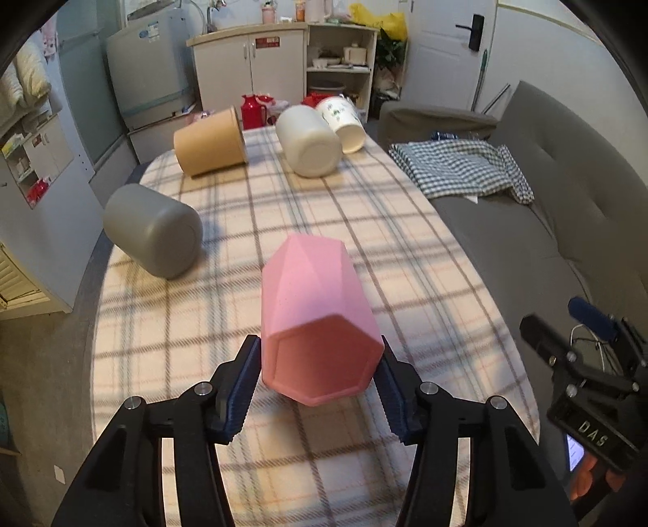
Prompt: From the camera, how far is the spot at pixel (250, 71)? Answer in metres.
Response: 1.151 metres.

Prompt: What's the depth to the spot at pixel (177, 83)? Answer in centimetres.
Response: 101.7 centimetres.

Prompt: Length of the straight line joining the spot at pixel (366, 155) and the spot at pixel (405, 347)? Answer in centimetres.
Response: 28.7 centimetres.

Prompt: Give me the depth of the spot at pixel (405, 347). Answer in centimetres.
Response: 18.1 centimetres.

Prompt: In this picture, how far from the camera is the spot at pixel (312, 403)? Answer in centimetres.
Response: 9.8 centimetres.

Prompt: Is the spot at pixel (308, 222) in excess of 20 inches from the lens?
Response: No.

